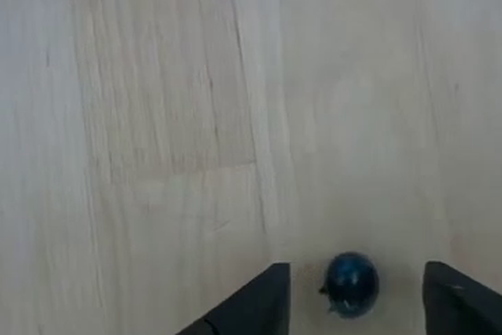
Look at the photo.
1. Where does the small dark blue berry lie vertically with respect to the gripper's line of approach, according to the wrist camera in cm?
down by 0.1 cm
